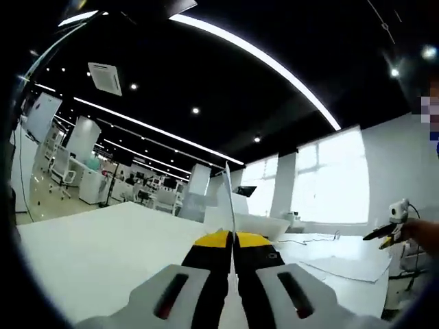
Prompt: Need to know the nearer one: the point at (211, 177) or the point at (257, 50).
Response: The point at (257, 50) is in front.

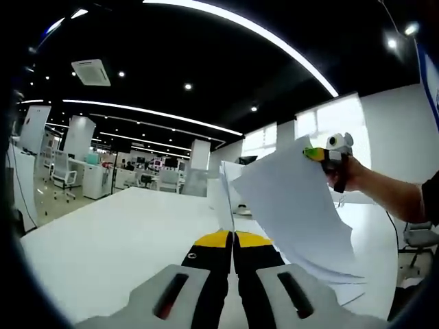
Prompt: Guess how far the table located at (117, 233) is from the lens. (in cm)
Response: Its depth is about 19 cm.

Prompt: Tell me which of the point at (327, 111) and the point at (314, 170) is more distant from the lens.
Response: Probably the point at (327, 111).

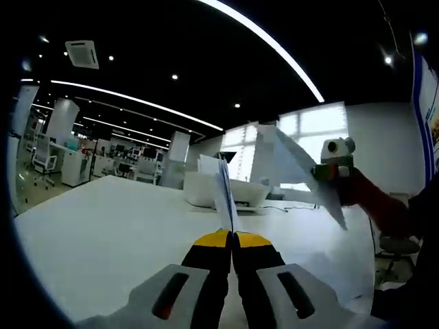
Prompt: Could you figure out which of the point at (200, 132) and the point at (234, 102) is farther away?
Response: The point at (200, 132), by depth.

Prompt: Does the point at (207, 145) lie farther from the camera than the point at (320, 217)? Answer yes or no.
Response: Yes.

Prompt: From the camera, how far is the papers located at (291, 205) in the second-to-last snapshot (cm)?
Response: It's 25 cm away.

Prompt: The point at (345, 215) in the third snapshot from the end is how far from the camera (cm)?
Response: 171 cm, roughly.

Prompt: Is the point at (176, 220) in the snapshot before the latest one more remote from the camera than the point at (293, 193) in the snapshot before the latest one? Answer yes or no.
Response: Yes.

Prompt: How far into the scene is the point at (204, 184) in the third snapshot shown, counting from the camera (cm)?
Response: The point at (204, 184) in the third snapshot shown sits about 57 cm away.

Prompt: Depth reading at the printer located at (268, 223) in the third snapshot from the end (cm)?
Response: Looks like 66 cm.

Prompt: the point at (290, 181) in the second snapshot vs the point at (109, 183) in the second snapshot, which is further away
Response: Looks like the point at (109, 183) in the second snapshot.

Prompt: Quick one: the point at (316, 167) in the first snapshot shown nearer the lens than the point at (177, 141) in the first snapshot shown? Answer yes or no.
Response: Yes.

